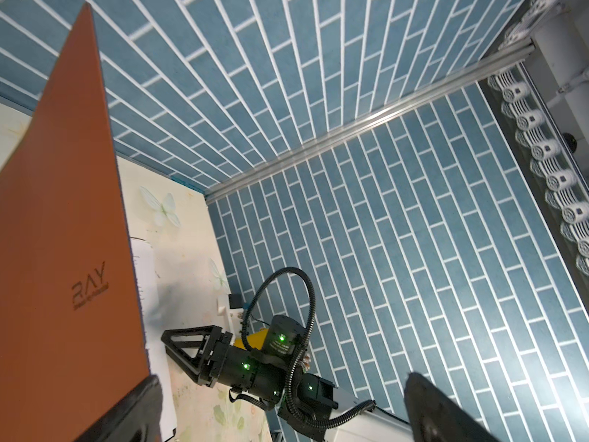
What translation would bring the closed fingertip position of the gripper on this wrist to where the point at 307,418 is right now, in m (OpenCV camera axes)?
(0.025, 0.208, 0.247)

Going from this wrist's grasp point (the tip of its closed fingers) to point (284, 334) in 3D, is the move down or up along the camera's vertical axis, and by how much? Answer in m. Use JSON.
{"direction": "down", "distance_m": 0.104}

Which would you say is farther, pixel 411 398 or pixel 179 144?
pixel 179 144

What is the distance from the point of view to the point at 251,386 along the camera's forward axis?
36.1cm

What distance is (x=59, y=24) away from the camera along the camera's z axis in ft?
0.938

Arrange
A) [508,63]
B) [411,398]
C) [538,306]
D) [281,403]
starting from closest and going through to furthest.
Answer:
[411,398] → [281,403] → [538,306] → [508,63]

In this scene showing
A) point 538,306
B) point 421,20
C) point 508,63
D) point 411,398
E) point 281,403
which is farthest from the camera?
point 508,63

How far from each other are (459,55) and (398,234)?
42.3 cm

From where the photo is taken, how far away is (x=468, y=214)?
2.261 feet

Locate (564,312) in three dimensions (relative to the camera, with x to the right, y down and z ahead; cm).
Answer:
(65.0, 20.6, 61.8)

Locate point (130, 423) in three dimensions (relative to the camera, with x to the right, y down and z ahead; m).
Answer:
(-0.048, 0.055, 0.065)

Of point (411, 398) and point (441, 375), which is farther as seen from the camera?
point (441, 375)

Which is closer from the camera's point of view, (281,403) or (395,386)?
(281,403)

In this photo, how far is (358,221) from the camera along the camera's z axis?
749mm

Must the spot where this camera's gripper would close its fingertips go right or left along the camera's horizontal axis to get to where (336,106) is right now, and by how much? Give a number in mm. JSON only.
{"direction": "right", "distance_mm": 108}

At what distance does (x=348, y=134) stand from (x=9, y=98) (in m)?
0.706

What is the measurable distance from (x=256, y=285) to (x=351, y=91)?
57.4 cm

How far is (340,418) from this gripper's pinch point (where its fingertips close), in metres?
0.329

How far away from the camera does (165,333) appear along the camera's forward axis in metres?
0.355

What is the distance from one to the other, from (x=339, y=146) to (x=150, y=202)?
1.803ft

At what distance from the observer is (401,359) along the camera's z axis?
2.225 ft

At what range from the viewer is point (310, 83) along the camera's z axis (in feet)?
1.758

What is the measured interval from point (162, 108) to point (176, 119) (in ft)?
0.123

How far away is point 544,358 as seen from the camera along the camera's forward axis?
2.011ft

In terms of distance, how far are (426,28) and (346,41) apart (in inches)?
6.74

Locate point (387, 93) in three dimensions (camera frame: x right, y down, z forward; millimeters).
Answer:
(237, -306, 676)

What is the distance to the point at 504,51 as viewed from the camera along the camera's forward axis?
0.677m
